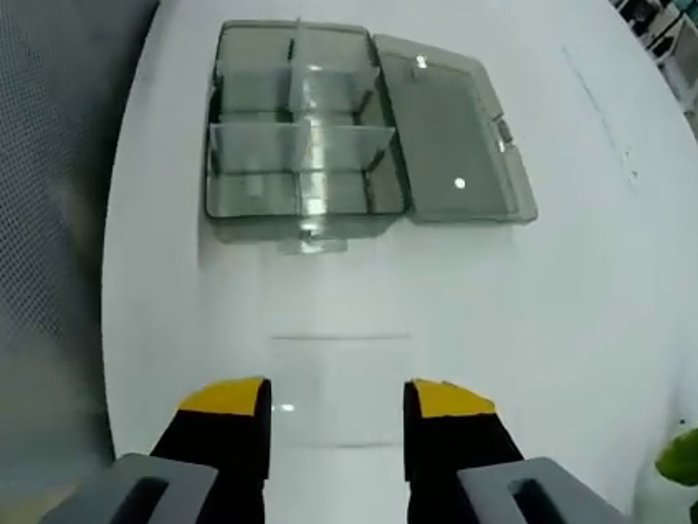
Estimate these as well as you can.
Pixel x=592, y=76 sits 0.41 m from the camera.
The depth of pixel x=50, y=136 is 0.17 m.
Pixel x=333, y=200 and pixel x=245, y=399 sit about 0.17 m from each other.
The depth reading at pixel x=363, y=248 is 0.24 m.
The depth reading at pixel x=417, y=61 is 0.26 m.
